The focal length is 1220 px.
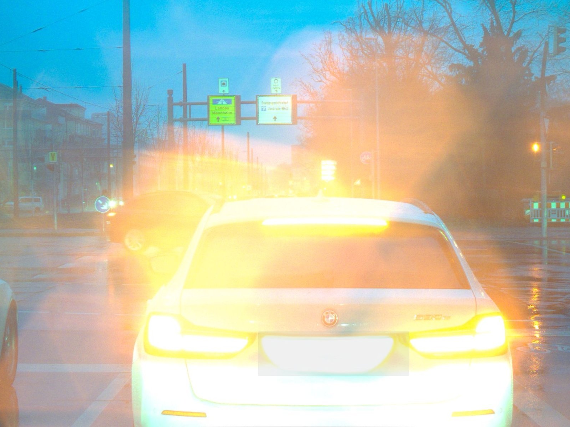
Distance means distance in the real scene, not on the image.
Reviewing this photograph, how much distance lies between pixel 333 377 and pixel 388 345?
0.88ft

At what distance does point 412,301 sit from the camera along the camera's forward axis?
17.2 feet

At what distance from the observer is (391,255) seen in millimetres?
5168

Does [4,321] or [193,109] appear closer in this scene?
[4,321]

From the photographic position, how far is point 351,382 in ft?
17.1

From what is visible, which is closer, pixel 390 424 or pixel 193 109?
pixel 390 424

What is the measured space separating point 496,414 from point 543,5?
12.8 m

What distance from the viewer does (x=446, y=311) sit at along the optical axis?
5.20 m

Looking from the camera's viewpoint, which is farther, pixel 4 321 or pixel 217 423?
pixel 4 321

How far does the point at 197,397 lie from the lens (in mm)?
5174

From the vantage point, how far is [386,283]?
5205mm

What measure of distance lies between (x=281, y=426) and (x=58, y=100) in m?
41.0

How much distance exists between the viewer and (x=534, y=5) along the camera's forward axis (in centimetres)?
1712

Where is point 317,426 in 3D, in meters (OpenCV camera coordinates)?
(0.14, 0.90, 5.16)

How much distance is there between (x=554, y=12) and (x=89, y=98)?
34.4 m

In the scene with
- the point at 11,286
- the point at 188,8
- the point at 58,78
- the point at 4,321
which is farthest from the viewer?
the point at 188,8

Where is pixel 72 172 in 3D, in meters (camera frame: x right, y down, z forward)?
(-8.63, -1.67, 49.56)

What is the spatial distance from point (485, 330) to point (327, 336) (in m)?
0.68

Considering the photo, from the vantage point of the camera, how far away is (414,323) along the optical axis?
5.18m

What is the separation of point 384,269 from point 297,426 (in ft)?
2.49

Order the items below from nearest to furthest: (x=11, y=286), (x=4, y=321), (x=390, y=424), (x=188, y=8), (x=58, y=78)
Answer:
(x=390, y=424), (x=4, y=321), (x=11, y=286), (x=58, y=78), (x=188, y=8)

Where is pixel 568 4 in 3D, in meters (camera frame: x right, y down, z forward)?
(3.98, -2.92, 17.09)

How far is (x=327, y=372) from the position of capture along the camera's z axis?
5.17 metres
